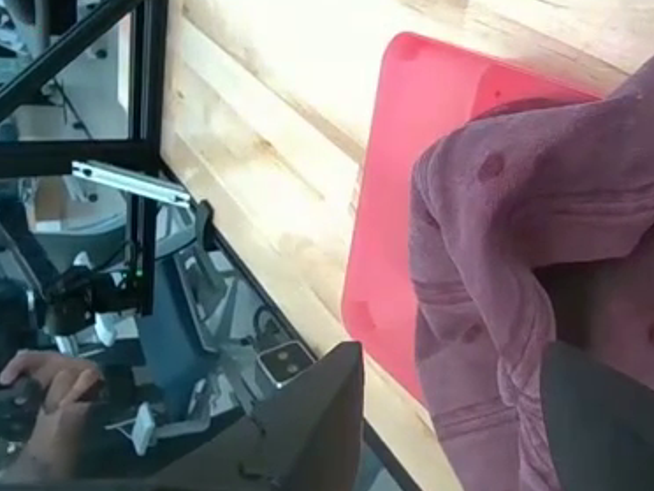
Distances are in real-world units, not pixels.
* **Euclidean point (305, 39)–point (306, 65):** 0.021 m.
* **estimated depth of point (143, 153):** 0.808 m.
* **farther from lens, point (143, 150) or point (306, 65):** Point (143, 150).
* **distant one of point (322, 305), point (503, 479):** Point (322, 305).
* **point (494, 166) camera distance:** 0.162 m.
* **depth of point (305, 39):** 0.483 m.
